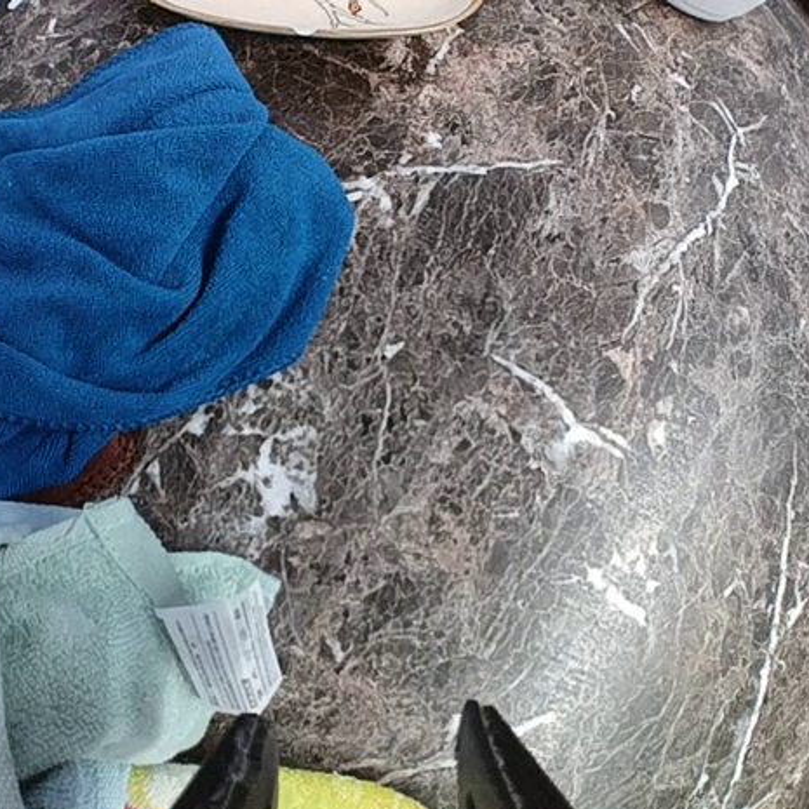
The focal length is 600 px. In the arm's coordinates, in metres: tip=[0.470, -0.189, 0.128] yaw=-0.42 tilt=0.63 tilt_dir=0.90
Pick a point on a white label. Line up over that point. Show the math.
White label: at (223, 642)
Spot straight below the gripper: (311, 635)
Gap right in the picture ≈ -0.027 m
Gap up in the picture ≈ 0.010 m
Picture right, in the arm's axes = (cos(yaw), sin(yaw)) = (cos(-0.42), sin(-0.42)) = (0.913, -0.408)
Picture up, in the arm's axes = (-sin(yaw), cos(yaw)) = (0.408, 0.913)
Move = gap right × picture right + gap up × picture up = -0.027 × (0.913, -0.408) + 0.010 × (0.408, 0.913) = (-0.021, 0.020) m
Target = tip + move = (0.470, -0.189) + (-0.021, 0.020) = (0.449, -0.169) m
Distance to move = √((-0.021)² + 0.020²) = 0.029 m
Lined up to begin with (within 0.02 m)? 0.029 ≥ 0.02, so no
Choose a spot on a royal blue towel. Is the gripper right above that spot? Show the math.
Royal blue towel: at (53, 277)
Spot straight below the gripper: (311, 635)
Gap right in the picture ≈ -0.086 m
Gap up in the picture ≈ 0.113 m
Picture right, in the arm's axes = (cos(yaw), sin(yaw)) = (cos(-0.42), sin(-0.42)) = (0.913, -0.408)
Picture up, in the arm's axes = (-sin(yaw), cos(yaw)) = (0.408, 0.913)
Move = gap right × picture right + gap up × picture up = -0.086 × (0.913, -0.408) + 0.113 × (0.408, 0.913) = (-0.032, 0.138) m
Target = tip + move = (0.470, -0.189) + (-0.032, 0.138) = (0.438, -0.051) m
Distance to move = √((-0.032)² + 0.138²) = 0.142 m
Lined up (within 0.02 m)? 0.142 ≥ 0.02, so no
